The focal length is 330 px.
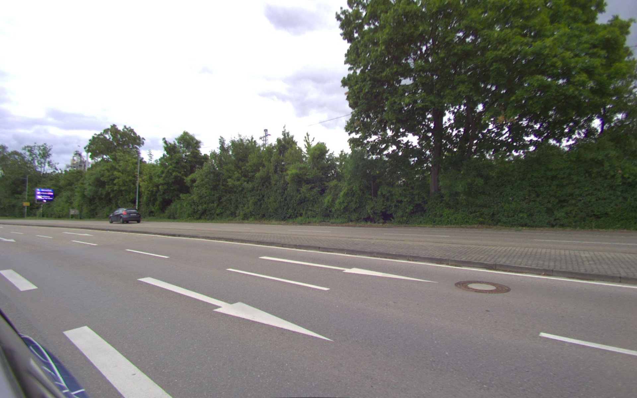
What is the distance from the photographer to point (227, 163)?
31877 mm

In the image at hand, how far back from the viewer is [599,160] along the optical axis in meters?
16.7

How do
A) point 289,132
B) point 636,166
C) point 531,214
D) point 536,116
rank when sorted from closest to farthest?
point 636,166, point 531,214, point 536,116, point 289,132

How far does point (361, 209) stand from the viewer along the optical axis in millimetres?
22156

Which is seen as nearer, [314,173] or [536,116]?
[536,116]

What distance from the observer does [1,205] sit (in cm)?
7158

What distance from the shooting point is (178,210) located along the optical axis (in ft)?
113

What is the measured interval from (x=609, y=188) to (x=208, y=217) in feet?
94.6

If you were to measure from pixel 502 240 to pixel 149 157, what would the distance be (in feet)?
131

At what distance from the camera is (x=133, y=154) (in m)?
42.5

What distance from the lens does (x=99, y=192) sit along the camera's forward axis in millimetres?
42246

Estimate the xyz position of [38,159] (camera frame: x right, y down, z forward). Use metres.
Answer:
(-56.77, -7.72, 68.35)

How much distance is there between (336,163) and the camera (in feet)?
82.7

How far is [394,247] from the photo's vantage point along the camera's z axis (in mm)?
9539

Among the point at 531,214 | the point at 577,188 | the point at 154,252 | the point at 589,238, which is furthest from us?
the point at 531,214

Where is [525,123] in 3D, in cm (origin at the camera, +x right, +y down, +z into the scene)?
(1180, -402, 1846)

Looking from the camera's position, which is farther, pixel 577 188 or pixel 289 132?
pixel 289 132

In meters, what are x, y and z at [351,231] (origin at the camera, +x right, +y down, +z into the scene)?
(2.05, 1.73, 17.65)

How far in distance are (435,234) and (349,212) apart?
8.58 metres

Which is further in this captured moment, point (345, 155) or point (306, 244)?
point (345, 155)

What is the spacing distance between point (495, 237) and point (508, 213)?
5144 mm

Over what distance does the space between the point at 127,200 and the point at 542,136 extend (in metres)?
42.1

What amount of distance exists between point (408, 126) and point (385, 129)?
2.39 metres
